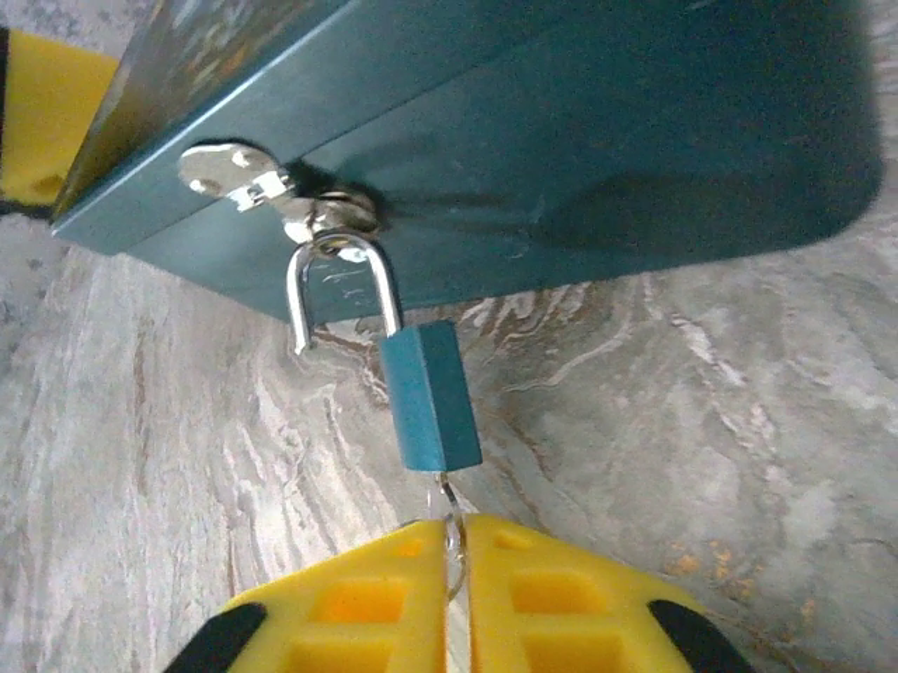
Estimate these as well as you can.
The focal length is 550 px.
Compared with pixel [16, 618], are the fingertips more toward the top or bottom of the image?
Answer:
top
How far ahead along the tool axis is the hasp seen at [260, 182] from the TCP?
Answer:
1.1 in
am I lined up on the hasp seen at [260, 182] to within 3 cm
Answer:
no
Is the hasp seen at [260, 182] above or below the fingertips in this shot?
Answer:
above
